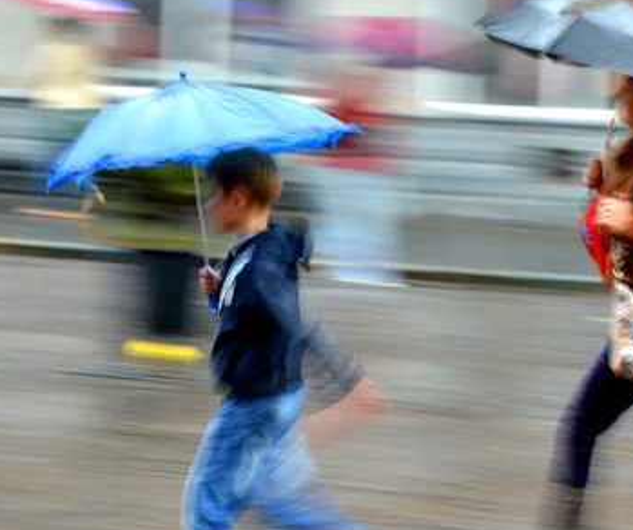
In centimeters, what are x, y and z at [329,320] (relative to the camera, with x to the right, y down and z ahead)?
(8, 33, 2375)

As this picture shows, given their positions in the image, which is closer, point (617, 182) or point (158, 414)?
point (617, 182)

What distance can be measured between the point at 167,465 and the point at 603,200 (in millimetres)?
4283

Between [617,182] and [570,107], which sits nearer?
[617,182]

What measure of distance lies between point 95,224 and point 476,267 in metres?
9.85

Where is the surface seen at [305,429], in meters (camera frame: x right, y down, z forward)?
(-0.03, 0.44, 10.75)

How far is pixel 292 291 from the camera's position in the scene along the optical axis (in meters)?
10.7

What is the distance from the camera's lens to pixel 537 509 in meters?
14.7

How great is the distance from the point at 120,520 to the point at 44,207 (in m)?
19.9

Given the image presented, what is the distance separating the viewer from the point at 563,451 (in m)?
12.3

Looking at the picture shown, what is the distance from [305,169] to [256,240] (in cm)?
1759

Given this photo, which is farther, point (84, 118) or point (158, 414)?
point (84, 118)

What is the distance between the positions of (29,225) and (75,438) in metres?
15.0

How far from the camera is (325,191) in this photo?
27.2 m

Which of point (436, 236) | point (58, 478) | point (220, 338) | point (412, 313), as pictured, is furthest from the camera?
point (436, 236)

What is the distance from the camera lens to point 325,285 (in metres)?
26.9

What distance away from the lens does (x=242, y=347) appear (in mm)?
10761

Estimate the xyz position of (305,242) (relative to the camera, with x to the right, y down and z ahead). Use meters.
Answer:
(-0.03, -0.06, 10.91)

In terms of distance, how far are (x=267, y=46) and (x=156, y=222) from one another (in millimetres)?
17908

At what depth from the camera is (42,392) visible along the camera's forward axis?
18.1 m

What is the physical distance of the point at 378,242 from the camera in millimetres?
27391

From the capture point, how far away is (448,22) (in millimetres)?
35450

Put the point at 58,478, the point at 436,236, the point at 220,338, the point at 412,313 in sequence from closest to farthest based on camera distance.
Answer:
the point at 220,338 < the point at 58,478 < the point at 412,313 < the point at 436,236
